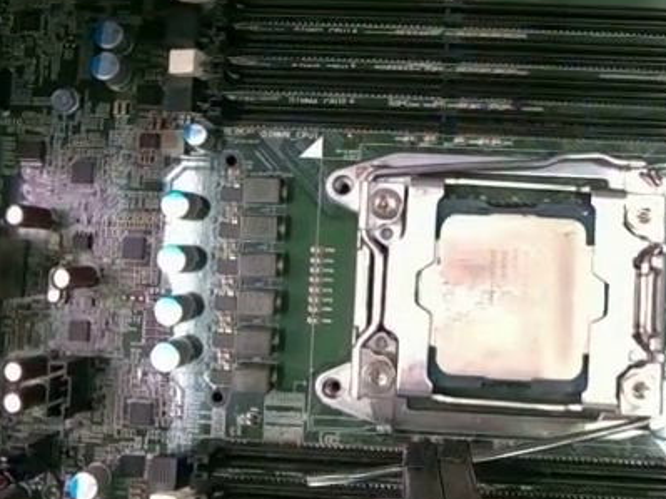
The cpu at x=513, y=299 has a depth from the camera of 17.3 cm.
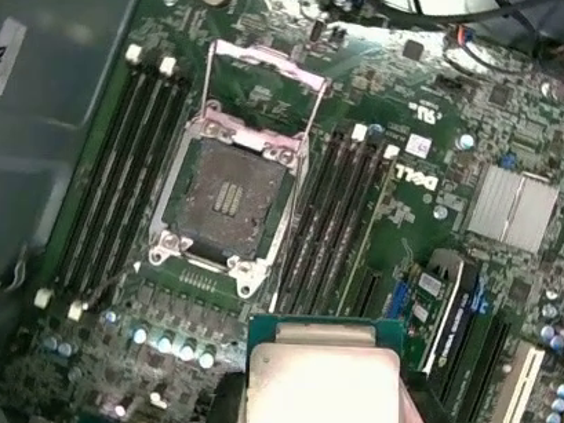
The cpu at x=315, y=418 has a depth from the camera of 15.5 cm.
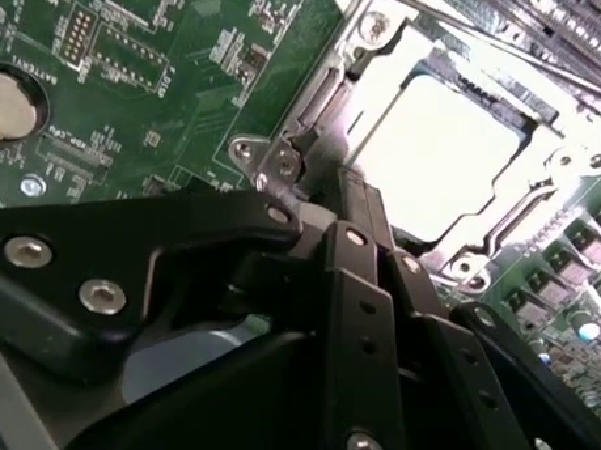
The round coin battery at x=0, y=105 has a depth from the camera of 15.0 cm.
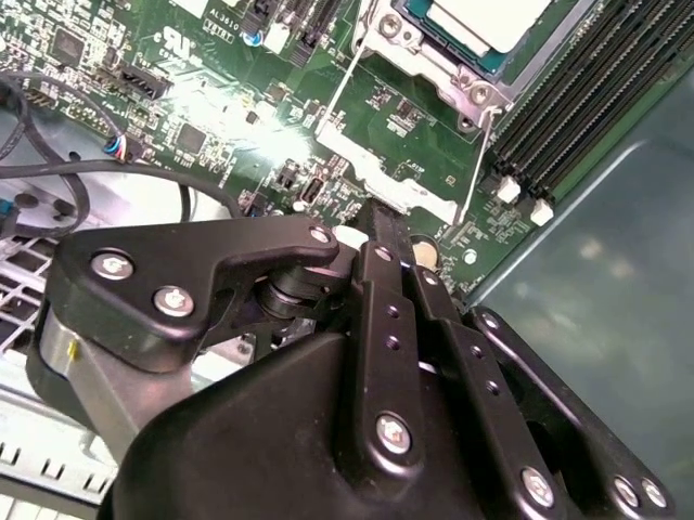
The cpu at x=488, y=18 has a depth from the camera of 16.2 cm.
